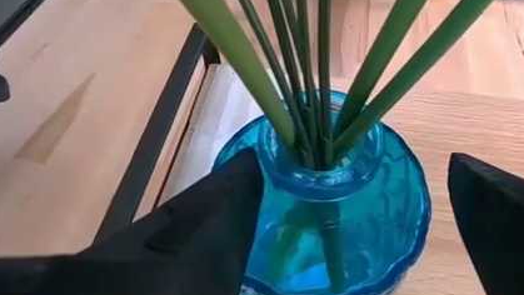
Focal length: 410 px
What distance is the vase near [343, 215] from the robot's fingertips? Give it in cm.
Approximately 1.5 centimeters.
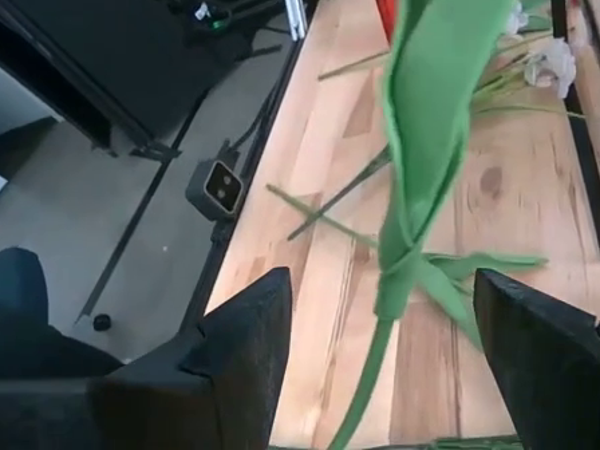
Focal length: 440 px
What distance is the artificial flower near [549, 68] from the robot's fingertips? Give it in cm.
Approximately 32.7 centimeters.
